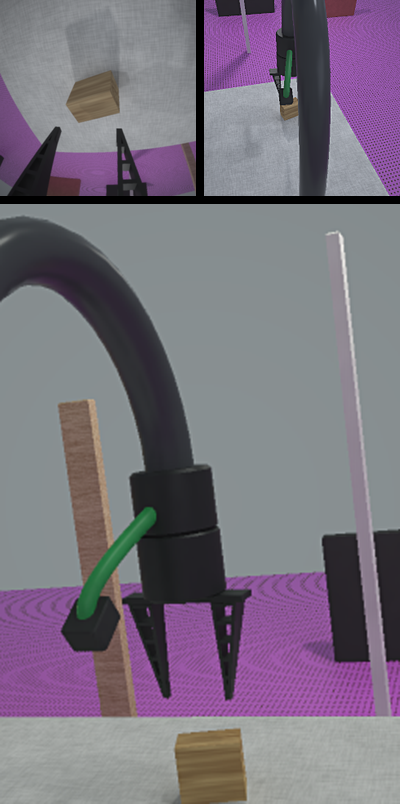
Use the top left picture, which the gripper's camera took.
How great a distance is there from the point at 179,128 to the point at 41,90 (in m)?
0.270

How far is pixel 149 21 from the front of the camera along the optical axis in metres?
0.145

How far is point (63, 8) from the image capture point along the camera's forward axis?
0.480 ft

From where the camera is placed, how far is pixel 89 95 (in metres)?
0.161

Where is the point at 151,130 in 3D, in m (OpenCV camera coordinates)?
(0.103, 0.063, 0.258)

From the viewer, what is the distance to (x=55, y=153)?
176.8 cm

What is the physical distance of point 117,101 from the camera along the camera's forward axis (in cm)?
17.5

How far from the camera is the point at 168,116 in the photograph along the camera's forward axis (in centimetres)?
23.4

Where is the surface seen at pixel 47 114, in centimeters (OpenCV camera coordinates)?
(-9.5, 3.0, 25.6)

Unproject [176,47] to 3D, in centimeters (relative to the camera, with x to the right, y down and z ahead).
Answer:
(10.3, -6.7, 15.9)

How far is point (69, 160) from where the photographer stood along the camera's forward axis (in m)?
1.856

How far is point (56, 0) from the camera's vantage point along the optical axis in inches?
5.53

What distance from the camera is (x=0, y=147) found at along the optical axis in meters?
1.989
